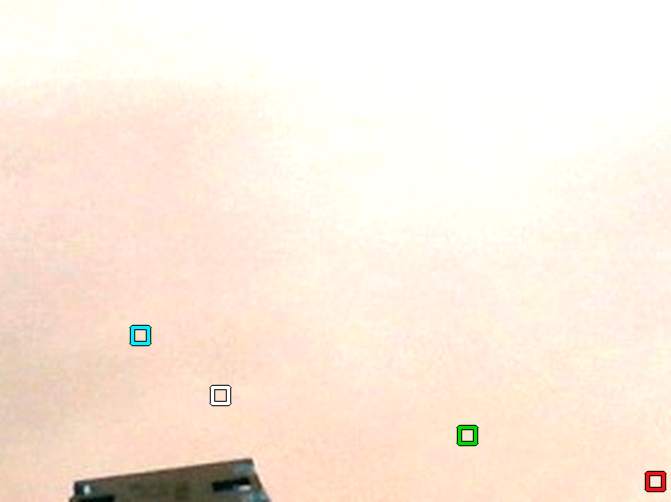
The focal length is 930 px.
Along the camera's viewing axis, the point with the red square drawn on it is 464 mm out.
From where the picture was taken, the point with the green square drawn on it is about 445 mm away.
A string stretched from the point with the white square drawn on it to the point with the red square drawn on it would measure 215 mm.
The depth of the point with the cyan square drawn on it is 413 mm.
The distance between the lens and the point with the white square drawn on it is 425 mm.
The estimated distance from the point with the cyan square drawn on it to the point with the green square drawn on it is 161 mm.
